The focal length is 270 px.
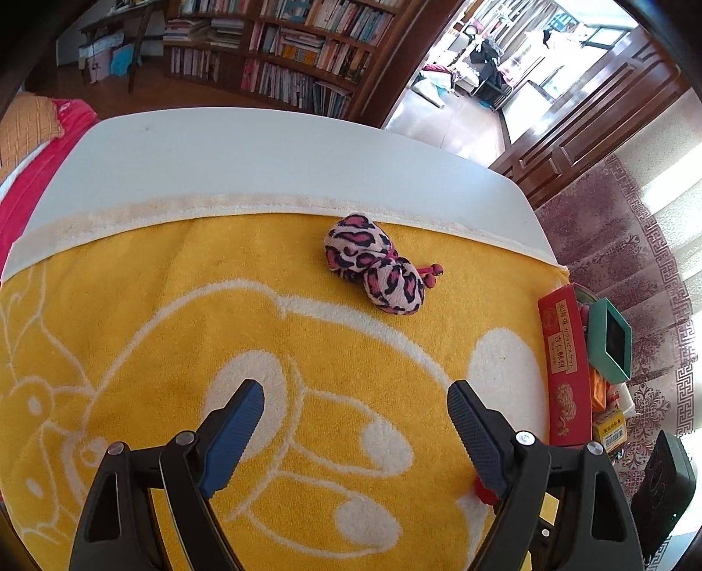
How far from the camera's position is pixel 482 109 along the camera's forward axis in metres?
2.874

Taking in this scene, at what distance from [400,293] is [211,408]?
0.146 metres

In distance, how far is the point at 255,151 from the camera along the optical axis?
23.7cm

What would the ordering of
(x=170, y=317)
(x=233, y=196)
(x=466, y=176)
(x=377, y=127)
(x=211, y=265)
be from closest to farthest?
1. (x=170, y=317)
2. (x=211, y=265)
3. (x=233, y=196)
4. (x=466, y=176)
5. (x=377, y=127)

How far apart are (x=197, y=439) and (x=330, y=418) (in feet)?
0.362

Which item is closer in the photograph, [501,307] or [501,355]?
[501,355]

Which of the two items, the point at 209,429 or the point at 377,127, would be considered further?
the point at 377,127

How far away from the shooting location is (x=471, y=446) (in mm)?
84

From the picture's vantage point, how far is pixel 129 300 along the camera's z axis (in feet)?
0.468

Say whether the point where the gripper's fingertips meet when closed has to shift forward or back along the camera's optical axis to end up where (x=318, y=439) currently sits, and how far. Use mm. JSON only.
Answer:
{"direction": "forward", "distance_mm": 30}

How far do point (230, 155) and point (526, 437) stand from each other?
0.314 metres

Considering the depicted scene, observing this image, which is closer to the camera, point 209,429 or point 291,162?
point 209,429

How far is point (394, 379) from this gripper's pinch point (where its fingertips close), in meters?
0.073

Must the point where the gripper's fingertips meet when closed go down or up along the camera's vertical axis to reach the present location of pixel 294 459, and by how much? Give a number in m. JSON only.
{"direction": "down", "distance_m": 0.061}

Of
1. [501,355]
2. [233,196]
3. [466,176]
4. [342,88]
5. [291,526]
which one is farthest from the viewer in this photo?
[342,88]

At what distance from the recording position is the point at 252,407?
0.332 feet

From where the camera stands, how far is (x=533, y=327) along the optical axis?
282 millimetres

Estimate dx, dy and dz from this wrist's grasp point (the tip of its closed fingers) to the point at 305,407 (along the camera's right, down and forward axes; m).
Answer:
(-0.032, 0.030, 0.035)

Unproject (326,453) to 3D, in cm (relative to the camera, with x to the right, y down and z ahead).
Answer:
(-1.9, 9.5, 15.8)

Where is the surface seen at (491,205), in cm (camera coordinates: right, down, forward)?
(21.0, -15.9, 35.7)

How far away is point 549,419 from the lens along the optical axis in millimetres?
241

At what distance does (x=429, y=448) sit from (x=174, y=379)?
0.189 m

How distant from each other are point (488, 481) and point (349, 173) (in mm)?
290

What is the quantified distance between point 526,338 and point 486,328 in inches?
2.85

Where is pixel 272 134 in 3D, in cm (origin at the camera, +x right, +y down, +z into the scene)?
(-9.7, -20.4, 25.8)

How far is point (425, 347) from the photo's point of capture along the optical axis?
215 mm

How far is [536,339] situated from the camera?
0.277m
